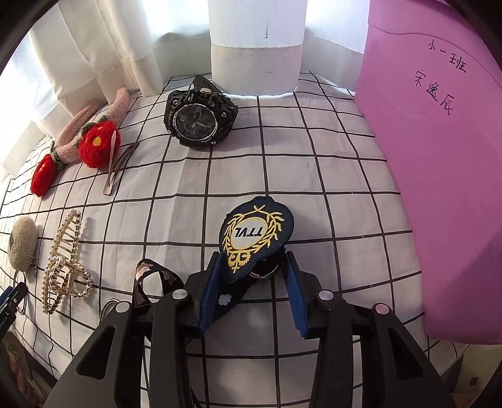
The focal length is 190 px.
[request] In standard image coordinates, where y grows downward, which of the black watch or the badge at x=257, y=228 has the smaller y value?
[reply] the black watch
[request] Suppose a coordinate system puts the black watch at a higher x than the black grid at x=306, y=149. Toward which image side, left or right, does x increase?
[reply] left
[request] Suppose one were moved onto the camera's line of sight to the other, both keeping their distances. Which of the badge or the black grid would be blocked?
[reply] the black grid
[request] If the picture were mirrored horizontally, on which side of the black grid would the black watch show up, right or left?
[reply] right
